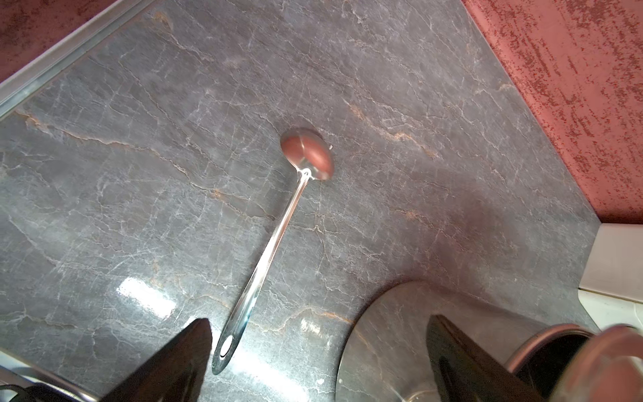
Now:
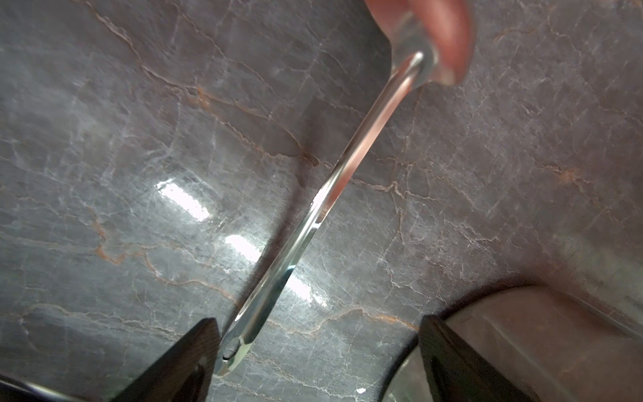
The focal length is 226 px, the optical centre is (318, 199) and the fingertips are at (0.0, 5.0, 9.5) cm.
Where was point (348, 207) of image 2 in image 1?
[293, 241]
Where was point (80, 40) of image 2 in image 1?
[164, 174]
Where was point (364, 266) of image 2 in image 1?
[308, 277]
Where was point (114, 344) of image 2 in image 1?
[148, 349]
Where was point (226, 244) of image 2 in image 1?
[225, 269]
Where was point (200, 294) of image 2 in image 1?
[208, 305]
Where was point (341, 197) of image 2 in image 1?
[288, 236]
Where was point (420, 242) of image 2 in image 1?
[338, 258]
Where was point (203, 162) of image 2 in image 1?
[215, 223]
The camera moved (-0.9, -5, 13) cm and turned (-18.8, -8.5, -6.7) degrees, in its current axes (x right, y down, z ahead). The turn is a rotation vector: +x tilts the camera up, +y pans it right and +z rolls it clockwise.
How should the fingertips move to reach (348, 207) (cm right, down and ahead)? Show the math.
In image 1: (293, 241)
Lens distortion: small, but non-square pixels can throw off triangulation
Depth ≈ 15.1 cm
Right of the camera = (x - centre x) * depth / focal length = (348 - 318) * 15.1 / 226 = 2.0 cm
Down from the camera = (y - centre y) * depth / focal length = (207 - 199) * 15.1 / 226 = 0.5 cm
From the fingertips = (right, down, depth) - fingertips = (2.0, 0.5, 15.1) - (0.0, 5.0, 9.5) = (2.0, -4.5, 5.6) cm
Is that point where the fingertips would close? no
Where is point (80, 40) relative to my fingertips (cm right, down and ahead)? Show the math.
In image 1: (164, 174)
Lens distortion: small
Corrected for the turn = (164, 174) rotated by (18.8, 8.5, 6.7) degrees = (204, 82)
Disparity in x = 204 - 80 = 124 px
Pixels from centre = 204 - 318 = -114 px
Depth = (focal length * move right - pixels from centre * move ahead) / disparity = (226 * (-0.9) - (-114) * 13) / 124 = (-203.4 - (-1482)) / 124 = 1278.6 / 124 = 10.3 cm
Right of the camera ≈ -10.9 cm
Down from the camera ≈ -6.8 cm
From the fingertips = (right, down, depth) - fingertips = (-10.9, -6.8, 10.3) - (0.0, 5.0, 9.5) = (-10.9, -11.8, 0.8) cm
Is that point where the fingertips would close? no
